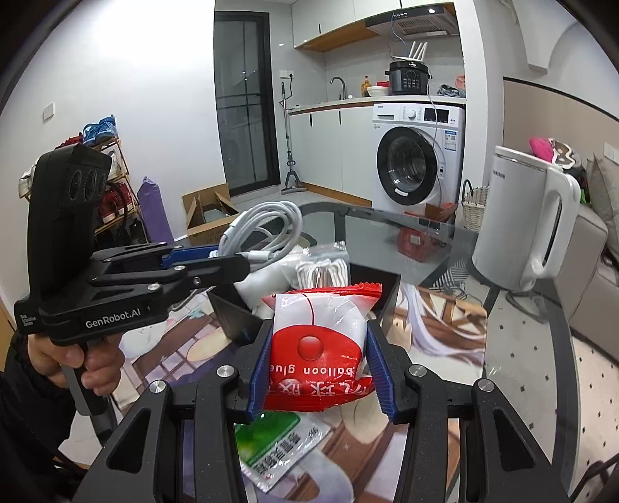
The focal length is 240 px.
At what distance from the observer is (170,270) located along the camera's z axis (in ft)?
0.40

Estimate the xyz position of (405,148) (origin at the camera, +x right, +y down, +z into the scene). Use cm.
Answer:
(52.9, -74.8, 128.3)

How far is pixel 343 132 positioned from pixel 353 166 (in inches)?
11.87

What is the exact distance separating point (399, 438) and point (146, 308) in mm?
215

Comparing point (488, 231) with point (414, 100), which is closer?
point (488, 231)

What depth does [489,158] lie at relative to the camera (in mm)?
960

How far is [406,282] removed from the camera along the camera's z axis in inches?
14.64

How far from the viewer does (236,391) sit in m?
0.07

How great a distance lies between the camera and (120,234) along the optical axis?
1040 mm

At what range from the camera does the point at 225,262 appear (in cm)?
14.8

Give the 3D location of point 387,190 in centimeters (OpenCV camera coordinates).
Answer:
(43.0, -49.9, 143.2)

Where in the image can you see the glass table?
[522, 368]

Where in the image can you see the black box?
(389, 294)

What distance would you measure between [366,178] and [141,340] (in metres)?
1.76

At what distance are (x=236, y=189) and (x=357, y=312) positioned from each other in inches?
95.54

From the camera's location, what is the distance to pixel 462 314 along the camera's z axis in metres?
0.28

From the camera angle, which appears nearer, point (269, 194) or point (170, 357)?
point (170, 357)

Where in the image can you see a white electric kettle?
(526, 221)

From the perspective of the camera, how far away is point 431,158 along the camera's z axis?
105.6cm

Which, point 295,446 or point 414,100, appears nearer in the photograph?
point 295,446
